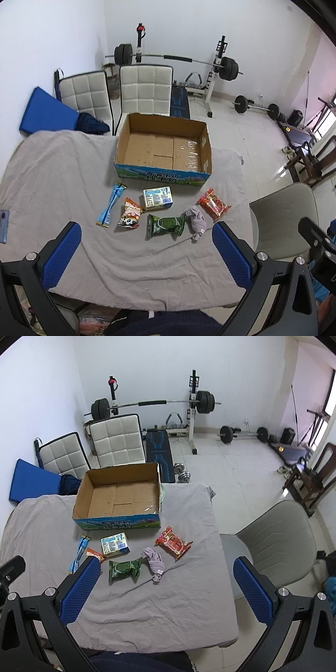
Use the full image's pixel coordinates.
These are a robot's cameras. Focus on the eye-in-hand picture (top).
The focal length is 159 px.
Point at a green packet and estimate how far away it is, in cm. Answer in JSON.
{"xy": [165, 226], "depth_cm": 44.3}
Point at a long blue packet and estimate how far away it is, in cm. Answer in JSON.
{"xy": [111, 205], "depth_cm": 46.8}
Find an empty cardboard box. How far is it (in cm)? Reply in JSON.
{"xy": [163, 147], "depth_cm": 59.2}
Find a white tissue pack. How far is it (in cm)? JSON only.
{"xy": [158, 198], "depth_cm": 46.9}
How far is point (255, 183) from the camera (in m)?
1.338
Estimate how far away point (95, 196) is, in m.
0.486
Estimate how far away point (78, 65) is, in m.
1.081
